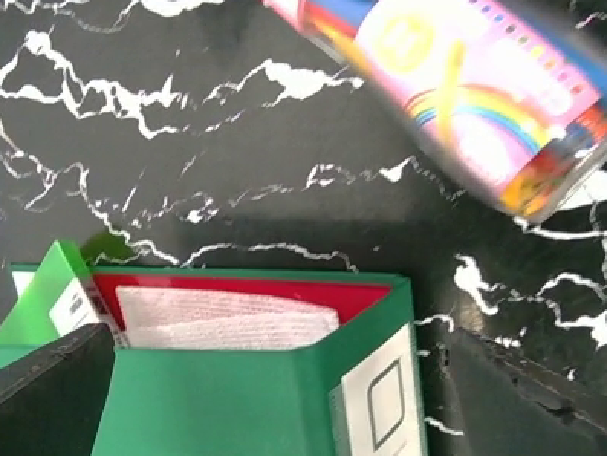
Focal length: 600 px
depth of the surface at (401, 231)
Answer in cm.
approximately 22.5 cm
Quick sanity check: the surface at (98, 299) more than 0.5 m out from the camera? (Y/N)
N
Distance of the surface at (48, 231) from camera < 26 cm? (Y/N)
N
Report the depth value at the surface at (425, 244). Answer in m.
approximately 0.221 m
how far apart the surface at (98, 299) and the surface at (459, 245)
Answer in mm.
approximately 199 mm
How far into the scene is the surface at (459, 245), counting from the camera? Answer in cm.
approximately 21.4 cm
